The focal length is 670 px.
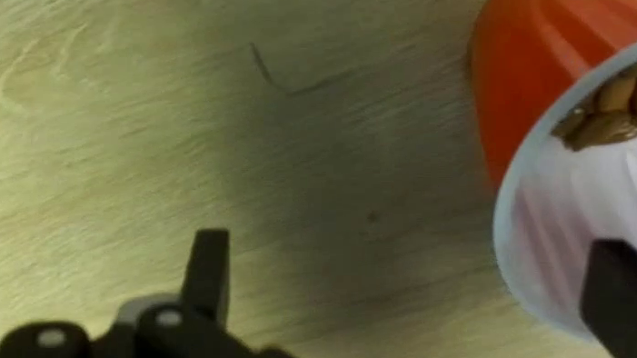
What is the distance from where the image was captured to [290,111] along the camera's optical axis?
27.5 centimetres

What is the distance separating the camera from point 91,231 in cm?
30.4

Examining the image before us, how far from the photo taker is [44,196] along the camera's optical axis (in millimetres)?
292

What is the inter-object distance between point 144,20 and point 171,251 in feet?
0.368

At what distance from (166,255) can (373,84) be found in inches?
5.01

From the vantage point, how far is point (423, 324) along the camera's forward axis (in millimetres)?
342

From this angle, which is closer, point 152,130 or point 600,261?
point 600,261

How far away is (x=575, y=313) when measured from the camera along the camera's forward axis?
0.190 metres

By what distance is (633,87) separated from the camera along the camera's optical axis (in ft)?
0.767

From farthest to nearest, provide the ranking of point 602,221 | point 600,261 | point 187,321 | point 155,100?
point 155,100 > point 602,221 > point 600,261 > point 187,321

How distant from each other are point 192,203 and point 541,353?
0.198 m

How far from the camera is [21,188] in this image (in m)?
0.290

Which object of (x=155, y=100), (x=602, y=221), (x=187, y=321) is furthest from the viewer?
(x=155, y=100)

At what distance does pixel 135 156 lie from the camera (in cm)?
28.4

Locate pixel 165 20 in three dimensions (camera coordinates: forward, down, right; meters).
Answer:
(0.252, -0.060, -0.058)

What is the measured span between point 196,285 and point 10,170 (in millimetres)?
194

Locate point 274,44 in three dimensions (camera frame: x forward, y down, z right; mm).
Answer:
(259, -52, -17)

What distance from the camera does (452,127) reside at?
0.924ft

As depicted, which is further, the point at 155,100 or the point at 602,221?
the point at 155,100

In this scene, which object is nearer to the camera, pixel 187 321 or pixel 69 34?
pixel 187 321

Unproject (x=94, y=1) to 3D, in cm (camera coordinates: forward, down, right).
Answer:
(24.7, -6.7, -8.4)

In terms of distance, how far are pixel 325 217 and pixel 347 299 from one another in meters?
0.051

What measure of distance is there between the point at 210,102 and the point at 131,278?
10.5 centimetres
